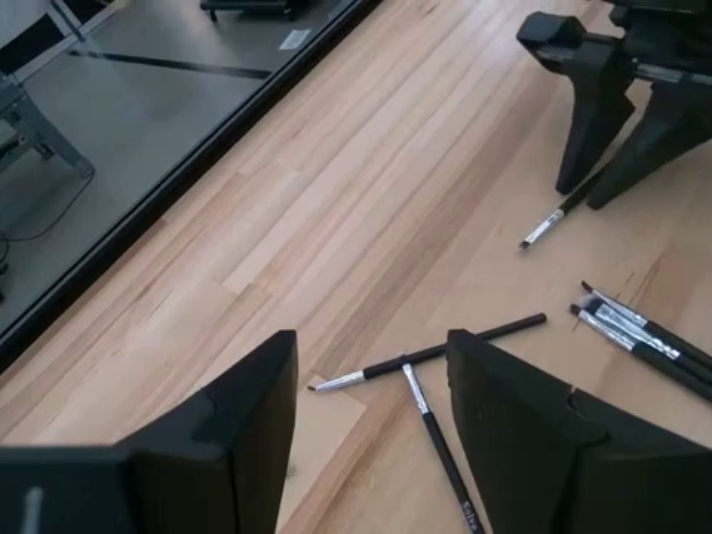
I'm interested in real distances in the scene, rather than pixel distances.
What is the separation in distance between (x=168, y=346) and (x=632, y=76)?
35.1cm

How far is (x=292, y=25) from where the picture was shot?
2.757 m

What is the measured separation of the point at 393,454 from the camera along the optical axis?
24.6 centimetres

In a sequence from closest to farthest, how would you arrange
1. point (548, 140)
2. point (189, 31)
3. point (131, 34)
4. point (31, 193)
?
point (548, 140), point (31, 193), point (189, 31), point (131, 34)

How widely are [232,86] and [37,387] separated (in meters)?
2.434

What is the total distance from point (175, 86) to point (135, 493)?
3084mm

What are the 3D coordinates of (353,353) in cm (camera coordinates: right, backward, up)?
(-0.2, -29.1, -5.3)

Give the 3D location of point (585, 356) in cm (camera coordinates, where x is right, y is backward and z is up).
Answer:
(11.6, -24.8, -4.5)

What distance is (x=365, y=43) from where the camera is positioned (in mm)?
534

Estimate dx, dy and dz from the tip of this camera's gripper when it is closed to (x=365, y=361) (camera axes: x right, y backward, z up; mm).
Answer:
(1, -176, -36)

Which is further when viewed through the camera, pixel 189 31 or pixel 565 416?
pixel 189 31

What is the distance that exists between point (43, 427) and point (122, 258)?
157 millimetres

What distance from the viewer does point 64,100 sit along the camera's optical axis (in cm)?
322.9

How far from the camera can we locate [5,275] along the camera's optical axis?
207.0 centimetres

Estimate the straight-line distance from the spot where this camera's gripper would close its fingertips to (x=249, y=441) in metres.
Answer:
0.049

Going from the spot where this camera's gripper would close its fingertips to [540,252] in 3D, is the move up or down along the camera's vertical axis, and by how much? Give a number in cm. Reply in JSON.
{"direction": "up", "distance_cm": 2.8}

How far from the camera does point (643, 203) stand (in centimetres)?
29.4

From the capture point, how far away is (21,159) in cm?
282.0

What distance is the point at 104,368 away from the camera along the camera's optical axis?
34.8 centimetres

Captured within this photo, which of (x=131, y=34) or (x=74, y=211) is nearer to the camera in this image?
(x=74, y=211)

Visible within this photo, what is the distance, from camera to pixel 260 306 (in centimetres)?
33.8

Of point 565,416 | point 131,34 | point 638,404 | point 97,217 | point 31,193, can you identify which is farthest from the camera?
point 131,34

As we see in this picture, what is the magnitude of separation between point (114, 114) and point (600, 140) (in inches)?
120.21

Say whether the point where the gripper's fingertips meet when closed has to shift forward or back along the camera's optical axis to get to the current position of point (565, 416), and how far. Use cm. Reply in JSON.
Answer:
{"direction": "back", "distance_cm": 4.2}

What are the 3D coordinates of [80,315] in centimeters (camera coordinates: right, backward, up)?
(-23.5, -39.6, -4.1)

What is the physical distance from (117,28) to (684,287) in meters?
4.660

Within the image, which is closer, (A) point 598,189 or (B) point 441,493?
(B) point 441,493
